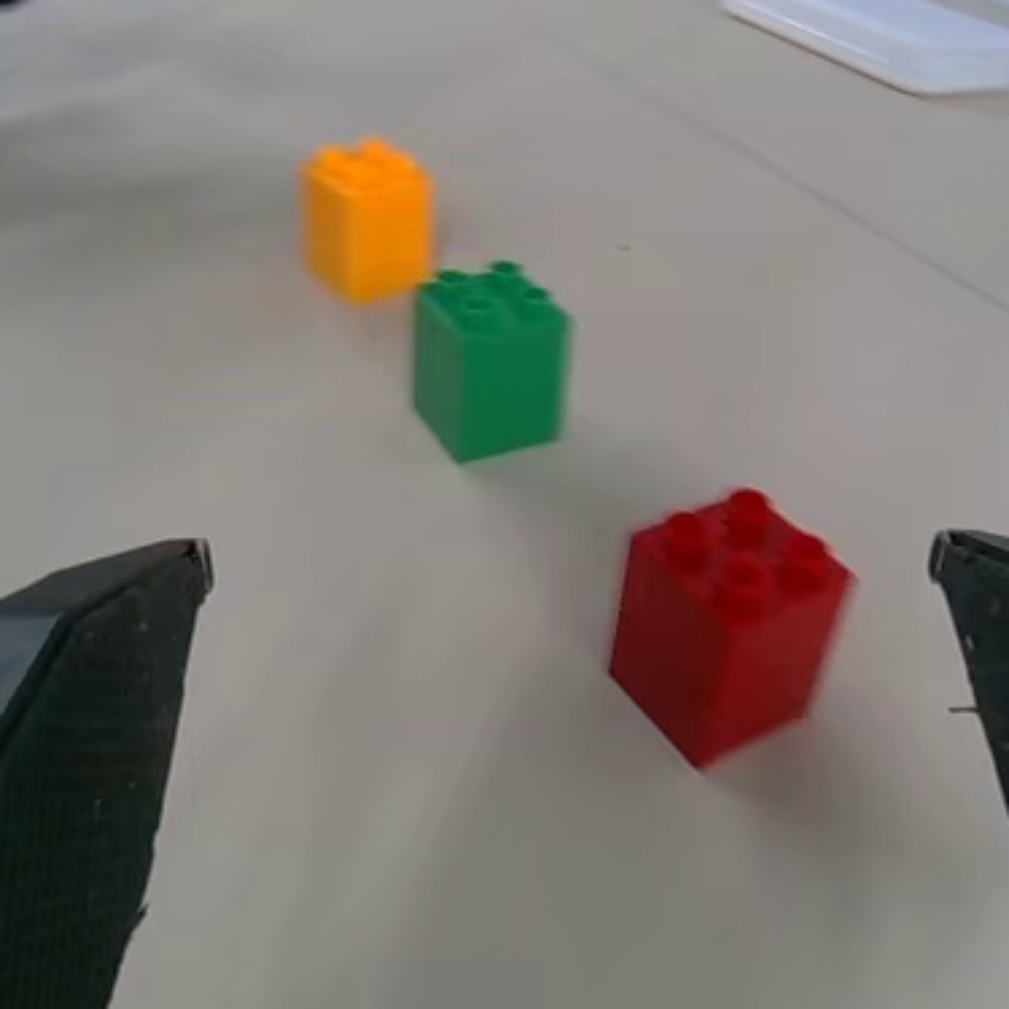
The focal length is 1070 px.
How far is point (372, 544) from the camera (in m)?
0.247
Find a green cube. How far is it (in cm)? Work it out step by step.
Location: (493, 334)
Edges: (493, 265), (493, 453)
Span in pixels = 453 − 265 = 188 px
Real span ≈ 4.8 cm
Depth = focal length × real span ÷ span in pixels = 1070 × 4.8 ÷ 188 = 27.3 cm
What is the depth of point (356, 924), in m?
0.170
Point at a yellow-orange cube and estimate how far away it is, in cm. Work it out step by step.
Location: (367, 192)
Edges: (368, 141), (368, 300)
Span in pixels = 300 − 141 = 159 px
Real span ≈ 4.9 cm
Depth = focal length × real span ÷ span in pixels = 1070 × 4.9 ÷ 159 = 33.0 cm
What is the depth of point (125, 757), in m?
0.081
